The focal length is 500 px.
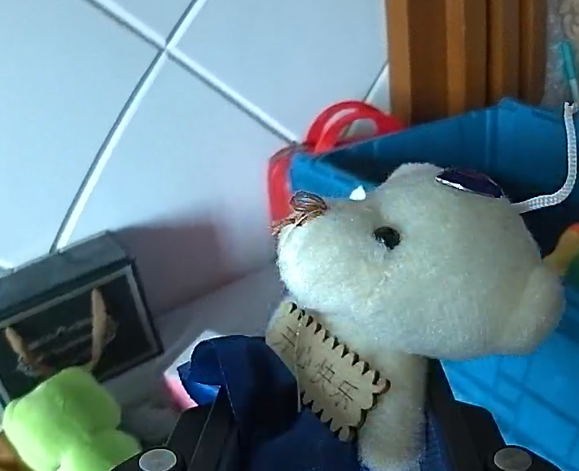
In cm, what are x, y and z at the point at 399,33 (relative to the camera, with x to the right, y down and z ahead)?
(20.5, -38.8, 89.2)

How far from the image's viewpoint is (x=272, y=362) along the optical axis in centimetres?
10.5

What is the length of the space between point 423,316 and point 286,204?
69.9 cm

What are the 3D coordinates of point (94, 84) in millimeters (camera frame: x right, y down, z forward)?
(-300, -227, 701)

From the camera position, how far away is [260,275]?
947 millimetres

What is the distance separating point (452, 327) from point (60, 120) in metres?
0.731

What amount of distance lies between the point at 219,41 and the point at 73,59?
249 mm

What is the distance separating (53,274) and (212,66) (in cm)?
42.0

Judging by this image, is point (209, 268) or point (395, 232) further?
point (209, 268)

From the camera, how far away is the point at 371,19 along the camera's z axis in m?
0.952

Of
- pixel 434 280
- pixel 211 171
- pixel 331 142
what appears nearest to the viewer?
pixel 434 280

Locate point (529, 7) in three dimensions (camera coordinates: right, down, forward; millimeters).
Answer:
(567, -552, 1018)

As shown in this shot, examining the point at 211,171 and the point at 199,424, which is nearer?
the point at 199,424

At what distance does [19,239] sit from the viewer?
0.706 m

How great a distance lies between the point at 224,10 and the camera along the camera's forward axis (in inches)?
30.59

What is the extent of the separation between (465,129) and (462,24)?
319 mm

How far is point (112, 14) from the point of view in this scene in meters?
0.676

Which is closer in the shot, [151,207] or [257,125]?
[151,207]

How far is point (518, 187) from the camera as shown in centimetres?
75.8

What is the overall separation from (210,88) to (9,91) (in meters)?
0.336

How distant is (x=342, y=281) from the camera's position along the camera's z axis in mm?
94

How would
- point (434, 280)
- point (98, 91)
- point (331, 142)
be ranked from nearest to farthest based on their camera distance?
point (434, 280) → point (98, 91) → point (331, 142)

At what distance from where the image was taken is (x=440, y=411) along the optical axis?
0.298ft
